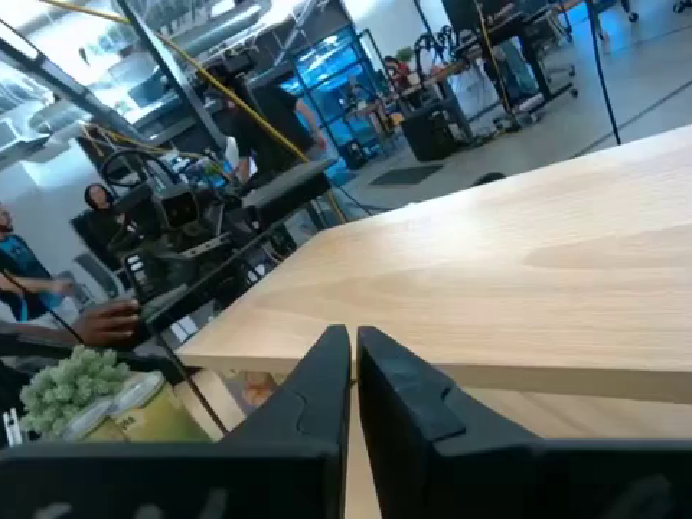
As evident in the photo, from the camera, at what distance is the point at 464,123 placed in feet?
14.70

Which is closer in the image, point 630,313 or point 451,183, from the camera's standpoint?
point 630,313

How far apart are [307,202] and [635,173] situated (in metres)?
1.02

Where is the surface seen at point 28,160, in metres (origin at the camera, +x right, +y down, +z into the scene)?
(-2.891, -0.899, 4.018)

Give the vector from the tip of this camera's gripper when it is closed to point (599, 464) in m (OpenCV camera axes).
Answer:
(0.017, -0.003, -0.073)

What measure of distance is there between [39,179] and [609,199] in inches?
192.00

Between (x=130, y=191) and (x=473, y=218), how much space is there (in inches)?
17.92

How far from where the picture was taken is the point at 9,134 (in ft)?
12.89

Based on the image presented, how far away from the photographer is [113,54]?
411.5 cm

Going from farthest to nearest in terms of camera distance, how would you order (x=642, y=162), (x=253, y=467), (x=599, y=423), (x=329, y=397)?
(x=599, y=423)
(x=642, y=162)
(x=329, y=397)
(x=253, y=467)

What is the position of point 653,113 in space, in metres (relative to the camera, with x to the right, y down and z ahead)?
(1.937, -0.925, 3.081)

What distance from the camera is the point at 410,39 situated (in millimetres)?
4697

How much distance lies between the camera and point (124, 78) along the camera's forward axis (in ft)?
13.76

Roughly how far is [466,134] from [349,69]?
136.9 cm

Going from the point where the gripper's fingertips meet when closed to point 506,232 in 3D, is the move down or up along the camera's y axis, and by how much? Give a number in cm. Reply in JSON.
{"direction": "up", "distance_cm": 3.3}

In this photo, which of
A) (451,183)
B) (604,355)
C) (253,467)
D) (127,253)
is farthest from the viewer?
(451,183)

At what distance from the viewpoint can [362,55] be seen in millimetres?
4752

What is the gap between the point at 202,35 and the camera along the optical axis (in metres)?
4.64

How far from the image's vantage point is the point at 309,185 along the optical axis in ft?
3.88

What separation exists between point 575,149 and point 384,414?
11.753ft

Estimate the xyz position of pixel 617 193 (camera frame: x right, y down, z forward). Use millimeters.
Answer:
(130, -32, 233)

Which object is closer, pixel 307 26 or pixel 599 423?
pixel 599 423

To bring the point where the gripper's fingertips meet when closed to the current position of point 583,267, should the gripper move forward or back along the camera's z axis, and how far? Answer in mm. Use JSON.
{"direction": "forward", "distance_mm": 80}

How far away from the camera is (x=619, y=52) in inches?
184.03

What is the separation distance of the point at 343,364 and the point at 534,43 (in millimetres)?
4920

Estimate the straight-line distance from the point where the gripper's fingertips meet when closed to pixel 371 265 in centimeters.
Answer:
20.2

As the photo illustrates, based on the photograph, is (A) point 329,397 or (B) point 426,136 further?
(B) point 426,136
